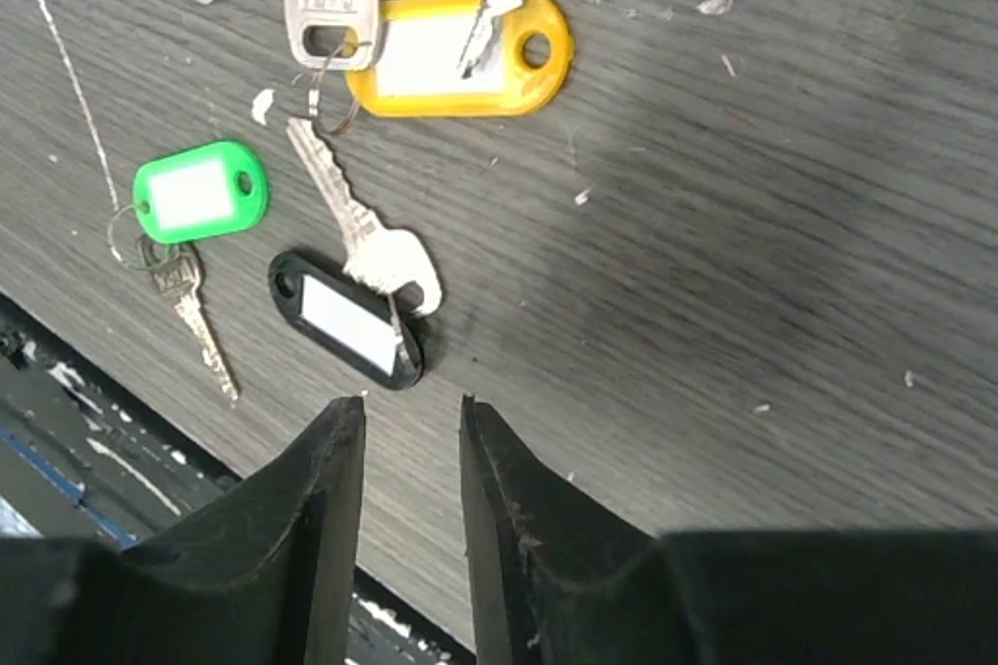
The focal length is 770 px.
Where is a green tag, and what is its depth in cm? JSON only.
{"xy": [205, 191], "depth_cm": 18.9}
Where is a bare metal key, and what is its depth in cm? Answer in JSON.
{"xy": [174, 273], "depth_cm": 21.2}
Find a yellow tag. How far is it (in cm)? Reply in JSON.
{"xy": [413, 82], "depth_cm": 14.6}
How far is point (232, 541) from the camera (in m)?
0.079
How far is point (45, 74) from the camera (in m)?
0.216
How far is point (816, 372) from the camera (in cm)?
12.6
